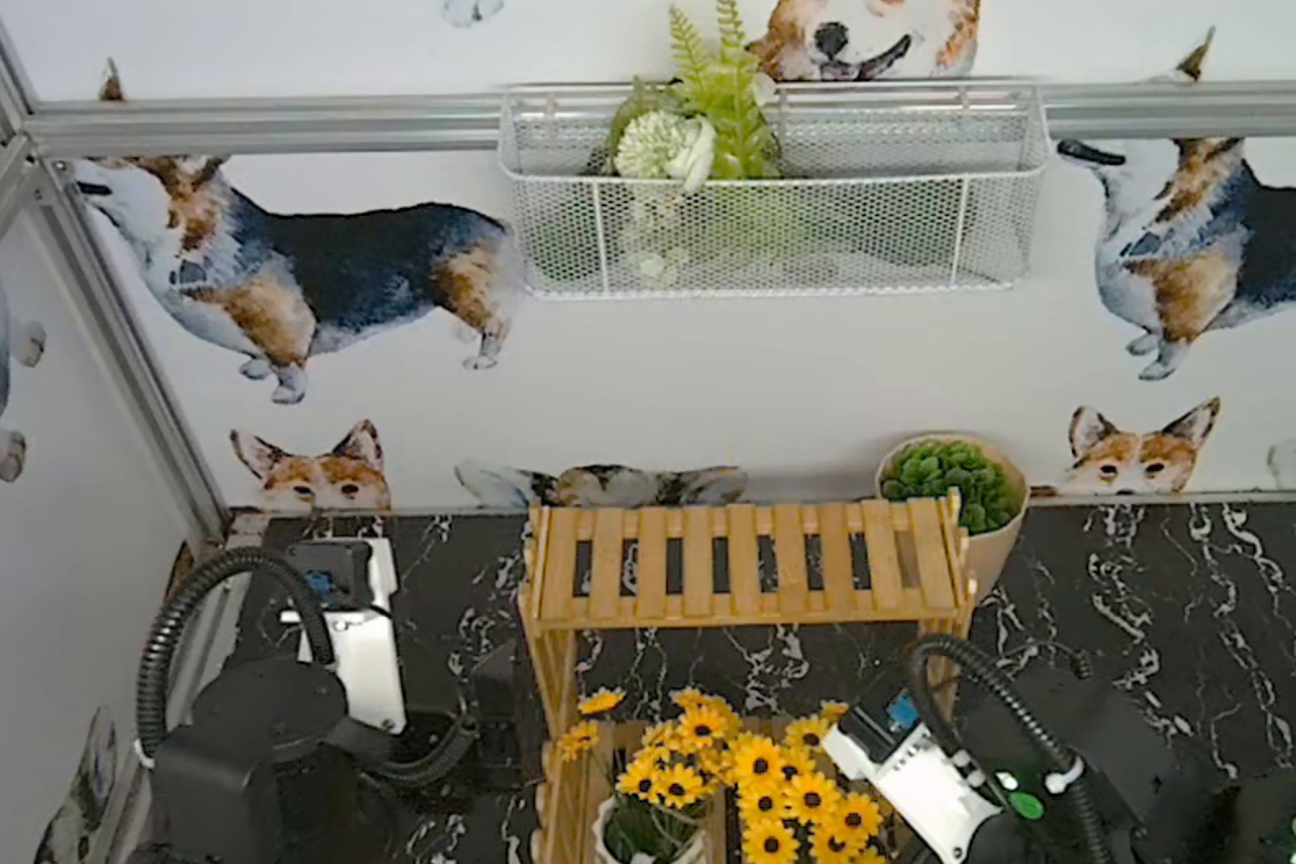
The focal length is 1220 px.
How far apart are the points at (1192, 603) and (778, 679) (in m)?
0.404
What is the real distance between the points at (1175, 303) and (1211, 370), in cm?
8.7
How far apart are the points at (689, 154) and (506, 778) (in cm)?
45.4
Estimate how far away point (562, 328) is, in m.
1.118
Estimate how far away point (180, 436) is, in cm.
116.9
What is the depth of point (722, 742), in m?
0.849
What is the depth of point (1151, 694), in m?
1.094
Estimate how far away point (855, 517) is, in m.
0.848
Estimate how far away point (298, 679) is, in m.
0.486
